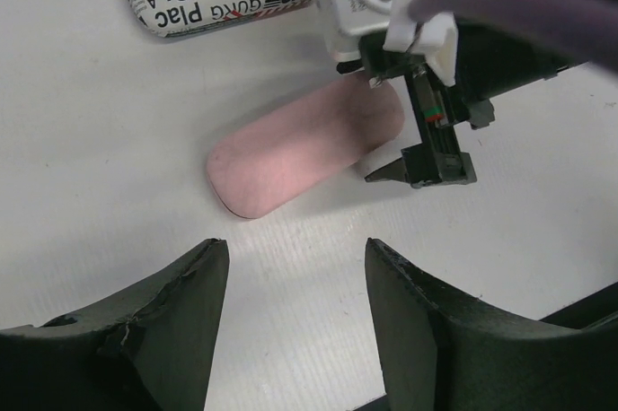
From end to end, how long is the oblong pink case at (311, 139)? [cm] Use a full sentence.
Based on the photo, the length of the oblong pink case at (311, 139) is estimated at 15.9 centimetres.
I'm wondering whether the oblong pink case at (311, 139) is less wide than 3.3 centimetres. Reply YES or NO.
NO
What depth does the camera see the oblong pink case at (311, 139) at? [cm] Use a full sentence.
The camera is separated from the oblong pink case at (311, 139) by 29.0 centimetres.
